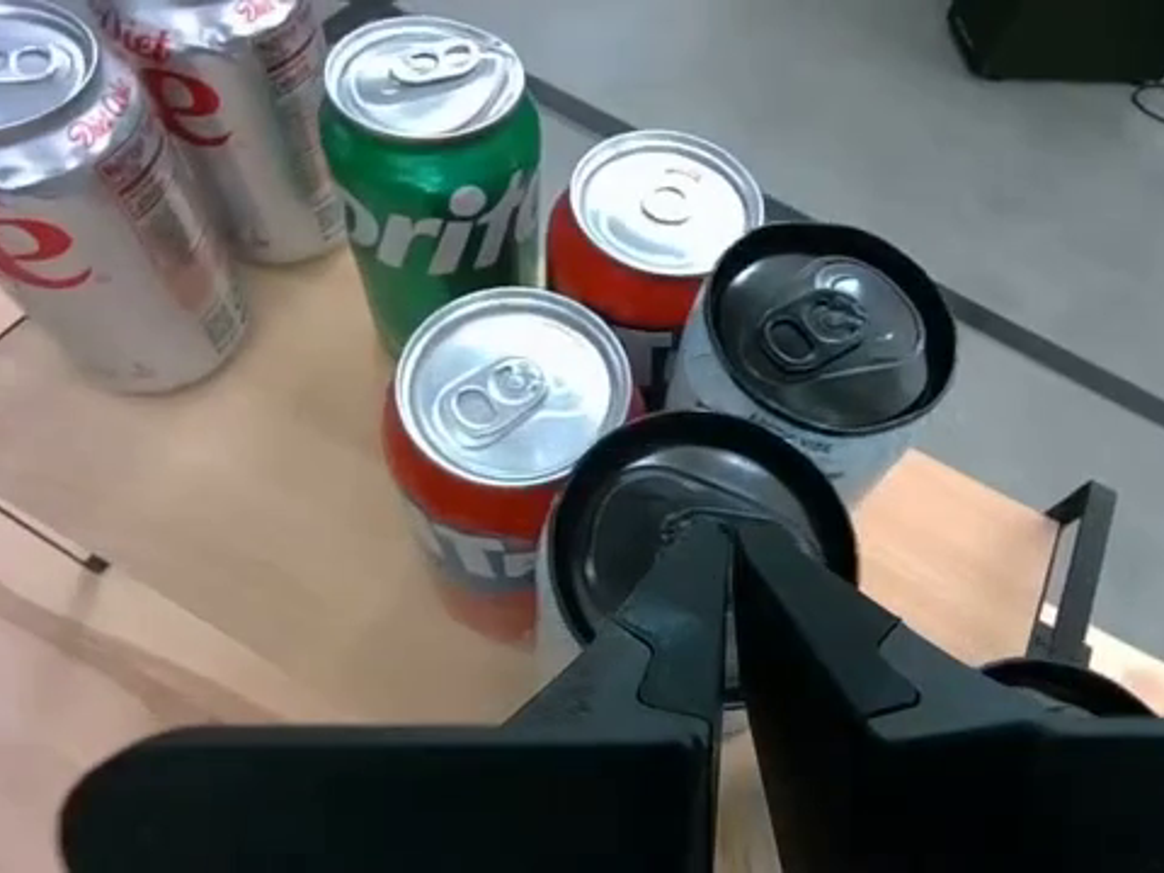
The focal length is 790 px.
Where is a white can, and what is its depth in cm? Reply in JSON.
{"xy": [816, 340], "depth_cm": 15.8}
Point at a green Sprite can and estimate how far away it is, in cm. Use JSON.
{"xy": [428, 122], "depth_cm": 21.7}
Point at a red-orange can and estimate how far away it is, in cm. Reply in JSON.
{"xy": [660, 204], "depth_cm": 21.6}
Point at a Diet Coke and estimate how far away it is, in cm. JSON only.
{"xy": [40, 168], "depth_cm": 20.4}
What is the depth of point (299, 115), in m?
0.274
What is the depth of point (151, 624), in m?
0.391
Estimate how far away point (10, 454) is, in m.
0.277
